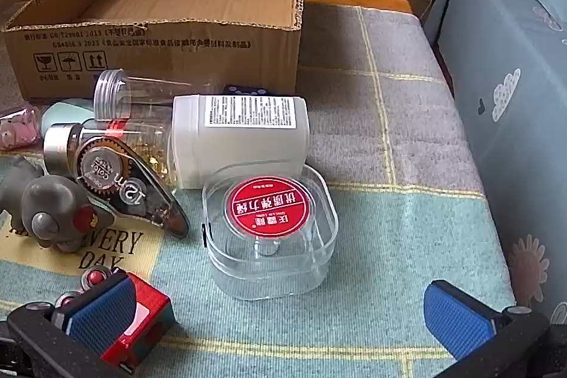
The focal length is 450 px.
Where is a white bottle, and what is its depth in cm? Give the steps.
Pixel: (243, 138)
Edges: (167, 142), (309, 138)
Size in pixels = √((309 - 167)² + (142 - 138)²) = 142 px
Physical size ≈ 8.4 cm
Distance from the camera = focal length × physical size / size in pixels = 450 × 8.4 / 142 = 26.6 cm
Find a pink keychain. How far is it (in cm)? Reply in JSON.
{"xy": [8, 129], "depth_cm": 30.2}
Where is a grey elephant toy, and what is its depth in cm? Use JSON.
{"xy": [47, 213], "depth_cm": 22.7}
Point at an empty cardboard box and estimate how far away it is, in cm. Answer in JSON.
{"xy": [177, 24], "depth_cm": 30.6}
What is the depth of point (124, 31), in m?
0.31
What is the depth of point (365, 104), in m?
0.38
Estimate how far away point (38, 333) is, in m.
0.07
